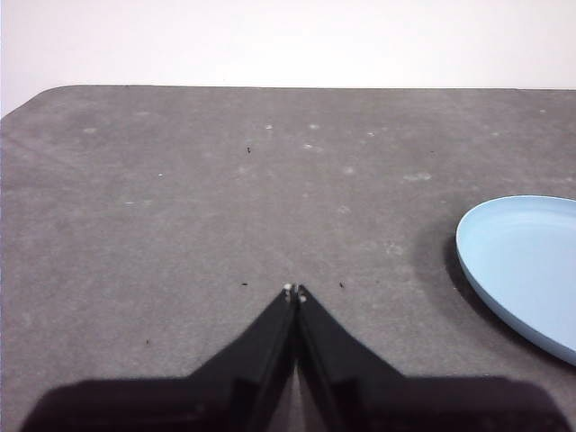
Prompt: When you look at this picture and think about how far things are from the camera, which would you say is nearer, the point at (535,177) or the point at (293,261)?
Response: point at (293,261)

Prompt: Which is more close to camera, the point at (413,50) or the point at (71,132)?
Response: point at (71,132)

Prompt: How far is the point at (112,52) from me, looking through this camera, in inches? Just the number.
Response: 27.3

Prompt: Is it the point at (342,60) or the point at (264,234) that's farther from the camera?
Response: point at (342,60)

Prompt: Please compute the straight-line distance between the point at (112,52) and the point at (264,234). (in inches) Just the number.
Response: 20.6

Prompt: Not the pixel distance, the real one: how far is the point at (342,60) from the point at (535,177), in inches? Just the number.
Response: 15.6

